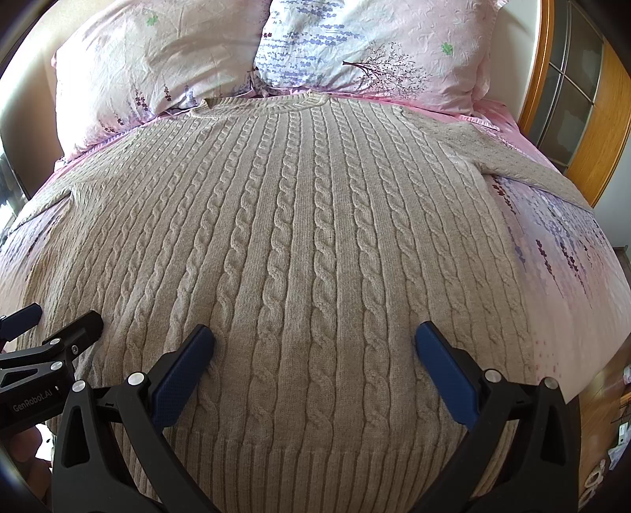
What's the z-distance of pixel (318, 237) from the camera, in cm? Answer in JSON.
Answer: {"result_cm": 14.2}
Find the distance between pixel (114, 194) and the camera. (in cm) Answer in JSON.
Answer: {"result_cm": 18.0}
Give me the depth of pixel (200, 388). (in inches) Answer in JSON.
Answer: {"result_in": 3.5}
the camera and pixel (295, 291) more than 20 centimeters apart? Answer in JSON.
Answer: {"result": false}
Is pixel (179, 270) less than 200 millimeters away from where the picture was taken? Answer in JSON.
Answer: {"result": true}
